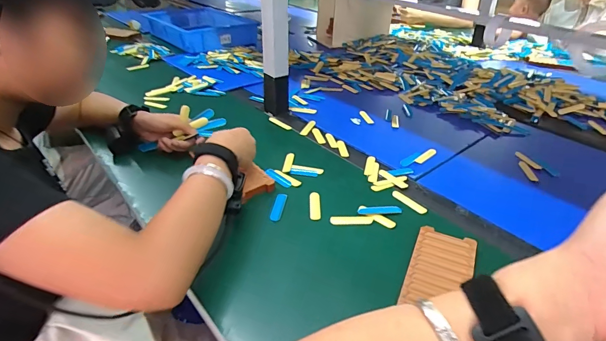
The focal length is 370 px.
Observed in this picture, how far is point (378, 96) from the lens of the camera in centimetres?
90.0

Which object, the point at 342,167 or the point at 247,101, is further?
the point at 247,101

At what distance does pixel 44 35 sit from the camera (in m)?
0.42

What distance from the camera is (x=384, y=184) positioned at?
60.0cm

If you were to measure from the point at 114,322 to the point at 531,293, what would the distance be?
549 mm

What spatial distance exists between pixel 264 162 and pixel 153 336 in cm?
31.9

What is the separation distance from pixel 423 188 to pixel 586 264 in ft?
1.27

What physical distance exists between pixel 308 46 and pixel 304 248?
2.985 feet

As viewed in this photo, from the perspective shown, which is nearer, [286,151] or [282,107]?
[286,151]

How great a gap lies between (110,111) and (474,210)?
0.77 meters

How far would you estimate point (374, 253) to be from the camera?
1.620ft

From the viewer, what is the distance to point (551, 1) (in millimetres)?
1413

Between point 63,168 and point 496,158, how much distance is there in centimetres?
99.0

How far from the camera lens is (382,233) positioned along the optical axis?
1.681 feet

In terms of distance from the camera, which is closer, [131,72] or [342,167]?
[342,167]

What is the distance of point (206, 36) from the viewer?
3.724 feet

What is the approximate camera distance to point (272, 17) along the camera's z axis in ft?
2.29

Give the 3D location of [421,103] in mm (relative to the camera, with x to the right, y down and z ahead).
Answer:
(284, -160, 856)

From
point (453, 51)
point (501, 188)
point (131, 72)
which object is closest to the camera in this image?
point (501, 188)

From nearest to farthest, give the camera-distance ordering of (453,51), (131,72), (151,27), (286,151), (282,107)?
1. (286,151)
2. (282,107)
3. (131,72)
4. (453,51)
5. (151,27)

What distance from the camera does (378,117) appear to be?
2.630 ft

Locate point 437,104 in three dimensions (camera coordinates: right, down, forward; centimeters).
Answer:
(32.0, -15.7, 84.4)

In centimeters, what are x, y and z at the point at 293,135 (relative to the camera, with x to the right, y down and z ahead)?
(-1.9, -7.0, 73.5)
